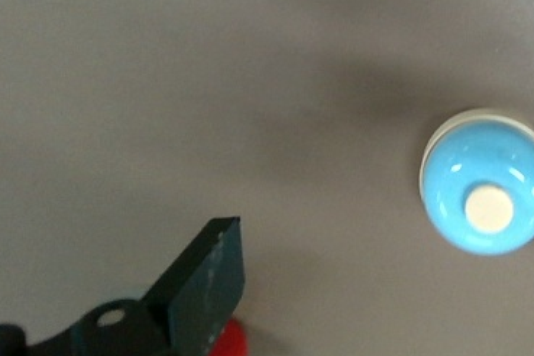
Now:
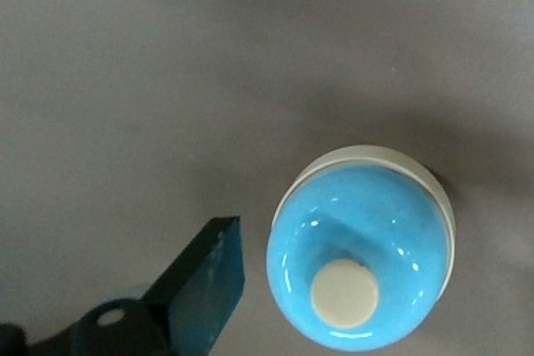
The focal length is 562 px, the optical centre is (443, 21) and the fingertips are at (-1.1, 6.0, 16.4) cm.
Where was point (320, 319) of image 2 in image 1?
[475, 228]
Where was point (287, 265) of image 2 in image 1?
[441, 198]
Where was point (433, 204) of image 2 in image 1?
out of view
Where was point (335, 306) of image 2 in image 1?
[484, 218]
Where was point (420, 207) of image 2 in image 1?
[529, 146]
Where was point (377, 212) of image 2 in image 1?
[502, 152]
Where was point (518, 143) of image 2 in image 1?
out of view
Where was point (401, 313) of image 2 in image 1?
[529, 221]
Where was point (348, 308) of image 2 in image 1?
[493, 218]
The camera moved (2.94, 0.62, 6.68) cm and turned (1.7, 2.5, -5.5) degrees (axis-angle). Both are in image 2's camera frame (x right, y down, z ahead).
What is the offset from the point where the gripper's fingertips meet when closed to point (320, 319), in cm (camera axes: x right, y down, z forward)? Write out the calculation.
Match in image 1: (475, 228)
Lens distortion: small
Without the rotation = (475, 228) rotated by (-1.7, -2.5, 5.5) degrees = (430, 248)
Shift in x = 430 - 320 = 110 px
Pixels from centre = 430 - 443 = -13 px
Depth = (focal length * move right - pixels from centre * move ahead) / shift = (562 * 2.94 - (-13) * 6.68) / 110 = (1652.28 - (-86.84)) / 110 = 1739.12 / 110 = 15.8 cm
Right of the camera = (x - centre x) * depth / focal length = (320 - 443) * 15.8 / 562 = -3.5 cm
Down from the camera = (y - centre y) * depth / focal length = (319 - 21) * 15.8 / 562 = 8.4 cm
From the fingertips = (right, down, depth) - fingertips = (-3.5, 8.4, 15.8) - (-1.1, 6.0, 16.4) = (-2.4, 2.4, -0.6) cm
Between the fingers? no
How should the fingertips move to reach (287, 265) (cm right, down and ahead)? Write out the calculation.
Match in image 1: (441, 198)
Lens distortion: small
Without the rotation = (441, 198) rotated by (-1.7, -2.5, 5.5) degrees = (398, 215)
Shift in x = 398 - 287 = 111 px
Pixels from centre = 398 - 443 = -45 px
Depth = (focal length * move right - pixels from centre * move ahead) / shift = (562 * 2.94 - (-45) * 6.68) / 111 = (1652.28 - (-300.6)) / 111 = 1952.88 / 111 = 17.6 cm
Right of the camera = (x - centre x) * depth / focal length = (287 - 443) * 17.6 / 562 = -4.9 cm
Down from the camera = (y - centre y) * depth / focal length = (265 - 21) * 17.6 / 562 = 7.6 cm
From the fingertips = (right, down, depth) - fingertips = (-4.9, 7.6, 17.6) - (-1.1, 6.0, 16.4) = (-3.8, 1.6, 1.2) cm
Between the fingers? no
